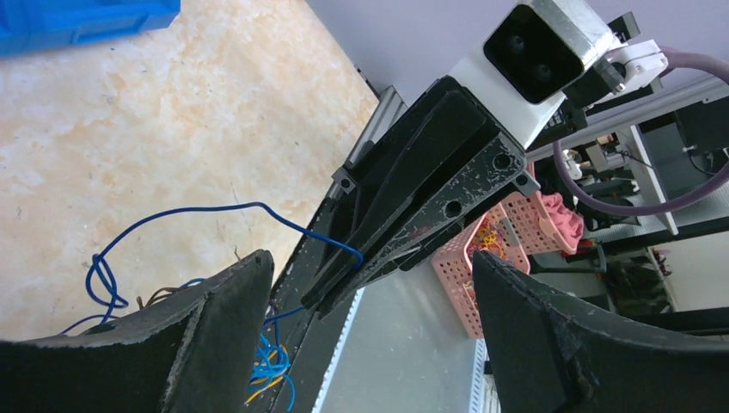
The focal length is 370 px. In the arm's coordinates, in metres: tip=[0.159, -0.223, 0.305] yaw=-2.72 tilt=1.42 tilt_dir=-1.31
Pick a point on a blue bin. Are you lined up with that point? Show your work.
Blue bin: at (41, 23)
Spot straight below the gripper: (335, 266)
Gap right in the picture ~ -0.150 m
Gap up in the picture ~ 0.217 m
Picture right, in the arm's axes = (cos(yaw), sin(yaw)) = (cos(-2.72), sin(-2.72)) = (-0.912, -0.409)
Picture up, in the arm's axes = (-sin(yaw), cos(yaw)) = (0.409, -0.912)
Move = gap right * picture right + gap up * picture up = -0.150 * (-0.912, -0.409) + 0.217 * (0.409, -0.912) = (0.226, -0.137) m
Target = tip + move = (0.159, -0.223) + (0.226, -0.137) = (0.385, -0.360) m
Distance to move = sqrt(0.226**2 + (-0.137)**2) = 0.264 m
Lined up (within 0.02 m)? 0.264 >= 0.02, so no
